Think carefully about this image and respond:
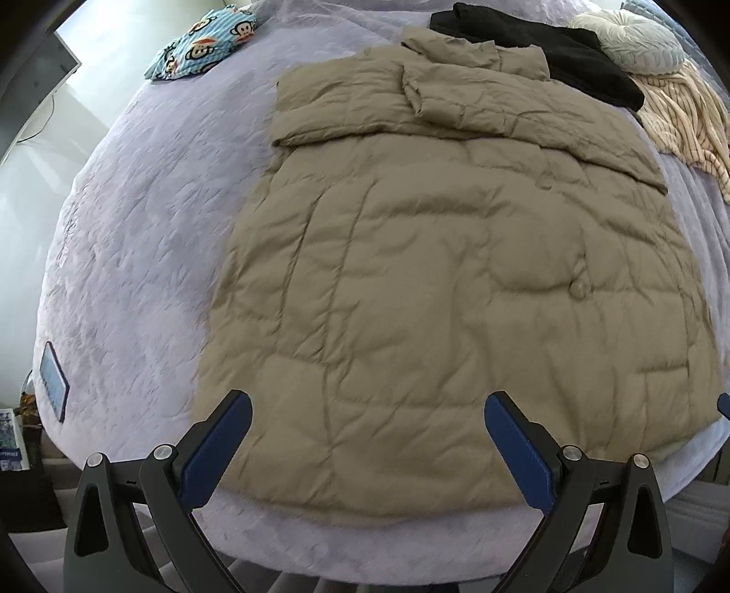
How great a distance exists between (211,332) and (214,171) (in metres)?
0.21

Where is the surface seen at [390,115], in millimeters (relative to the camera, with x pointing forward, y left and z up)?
(230, -24, 193)

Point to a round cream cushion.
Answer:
[639,41]

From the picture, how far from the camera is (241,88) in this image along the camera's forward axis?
1.069 ft

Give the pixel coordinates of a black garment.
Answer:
(566, 52)

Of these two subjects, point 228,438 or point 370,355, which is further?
point 370,355

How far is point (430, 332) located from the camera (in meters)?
0.17

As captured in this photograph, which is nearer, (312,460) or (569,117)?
(312,460)

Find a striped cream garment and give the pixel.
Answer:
(685, 122)

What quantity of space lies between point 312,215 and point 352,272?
0.06m

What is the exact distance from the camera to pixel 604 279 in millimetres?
164

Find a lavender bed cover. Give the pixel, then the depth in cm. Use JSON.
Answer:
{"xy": [136, 237], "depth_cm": 26.9}

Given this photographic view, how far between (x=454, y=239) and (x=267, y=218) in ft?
0.49

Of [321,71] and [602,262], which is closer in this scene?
[602,262]

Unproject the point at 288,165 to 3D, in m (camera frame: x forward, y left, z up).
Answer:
(0.241, 0.076, 0.140)

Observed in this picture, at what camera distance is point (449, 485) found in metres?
0.14

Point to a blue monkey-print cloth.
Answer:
(200, 46)

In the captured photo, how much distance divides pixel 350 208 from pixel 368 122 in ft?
0.34

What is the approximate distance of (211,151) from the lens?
0.29m

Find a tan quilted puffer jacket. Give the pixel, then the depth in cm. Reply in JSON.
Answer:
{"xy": [447, 292], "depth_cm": 17.2}

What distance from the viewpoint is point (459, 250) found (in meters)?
0.18

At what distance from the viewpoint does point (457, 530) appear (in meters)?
0.14

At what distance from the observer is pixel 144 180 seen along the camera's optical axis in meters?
0.29
